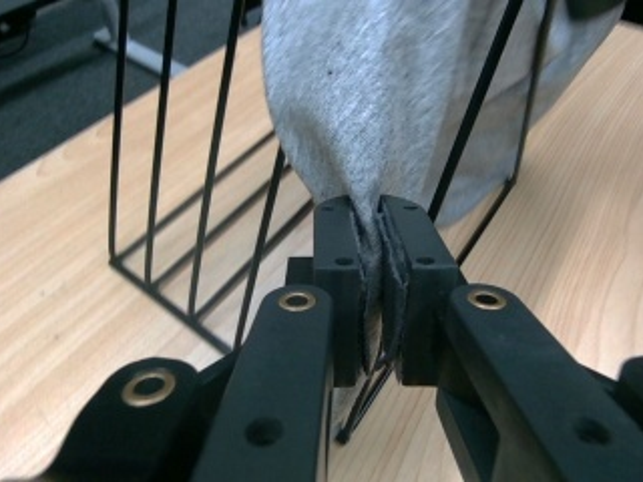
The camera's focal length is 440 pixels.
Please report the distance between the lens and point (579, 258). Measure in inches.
Roughly 10 in.

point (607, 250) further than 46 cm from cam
No

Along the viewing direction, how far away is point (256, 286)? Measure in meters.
0.24 m.

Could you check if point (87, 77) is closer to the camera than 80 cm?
No

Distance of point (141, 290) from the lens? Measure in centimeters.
Estimated at 24 cm.

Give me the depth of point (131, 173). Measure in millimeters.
About 294 mm from the camera.

